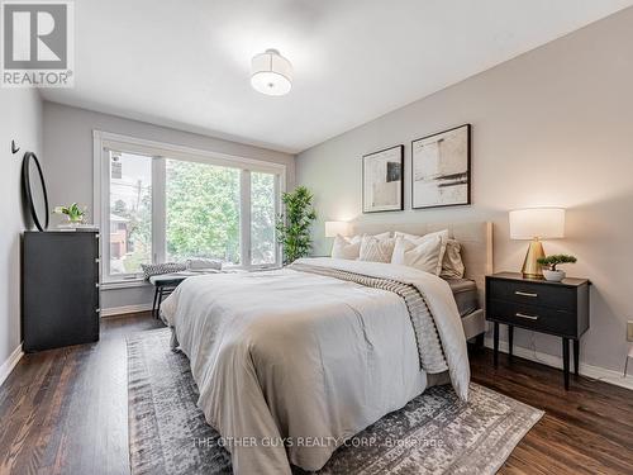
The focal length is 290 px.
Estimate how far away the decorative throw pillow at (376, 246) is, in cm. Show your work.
Opposite edges: (359, 248), (393, 248)
True size ≈ 37.1 cm
Size in the image = 393 - 359 = 34 px
Distance = focal length · true size / size in the image = 290 · 37.1 / 34 = 316.4 cm
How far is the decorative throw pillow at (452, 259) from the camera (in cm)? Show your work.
Opposite edges: (456, 239), (450, 278)
True size ≈ 37.7 cm
Size in the image = √((456 - 450)² + (278 - 239)²) = 39 px
Distance = focal length · true size / size in the image = 290 · 37.7 / 39 = 280.3 cm
